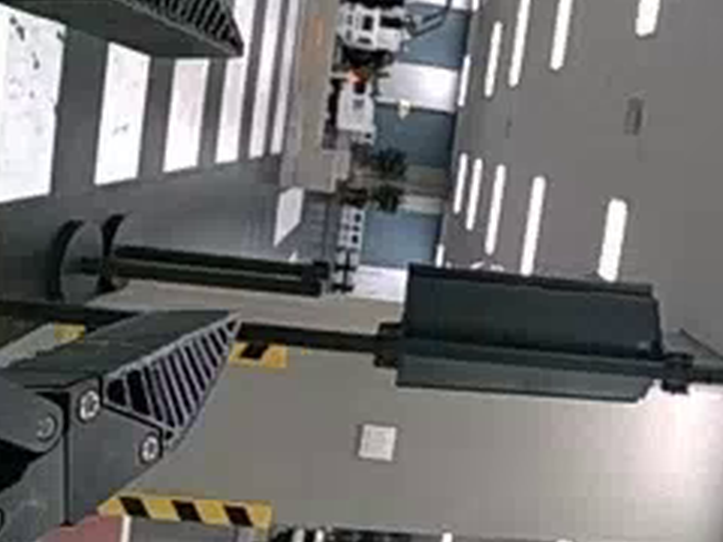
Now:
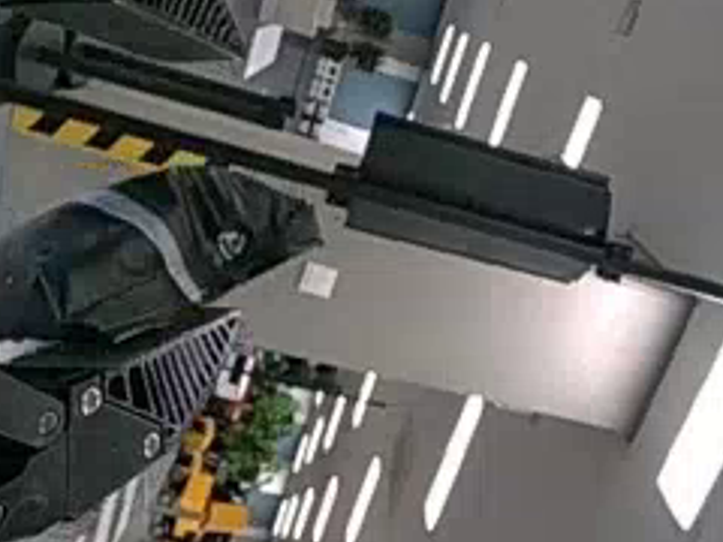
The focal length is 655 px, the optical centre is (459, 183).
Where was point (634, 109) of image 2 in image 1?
[658, 209]
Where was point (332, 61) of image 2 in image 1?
[356, 208]
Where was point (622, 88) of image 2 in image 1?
[642, 188]
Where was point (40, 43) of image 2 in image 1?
[81, 254]
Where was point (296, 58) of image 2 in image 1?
[320, 212]
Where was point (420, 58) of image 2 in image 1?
[439, 190]
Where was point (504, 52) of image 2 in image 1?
[519, 171]
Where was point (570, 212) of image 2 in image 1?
[620, 329]
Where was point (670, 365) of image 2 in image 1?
out of view
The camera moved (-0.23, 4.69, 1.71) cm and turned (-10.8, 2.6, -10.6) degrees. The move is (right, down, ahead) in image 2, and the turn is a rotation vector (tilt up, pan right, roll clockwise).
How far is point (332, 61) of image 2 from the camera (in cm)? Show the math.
Same point in image 1: (356, 208)
Lens distortion: small
With the camera's turn undone = (356, 208) rotated by (10.8, -2.6, 10.6) degrees = (332, 61)
Shift in x = 332 - 332 = 0 px, too small to triangulate
Depth ≈ 1097.6 cm
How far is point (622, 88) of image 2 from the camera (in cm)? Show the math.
Same point in image 1: (642, 188)
Lens distortion: small
With the camera's turn undone = (642, 188) rotated by (10.8, -2.6, 10.6) degrees = (620, 96)
Shift in y = 96 - 88 = 8 px, too small to triangulate
Depth ≈ 407.2 cm
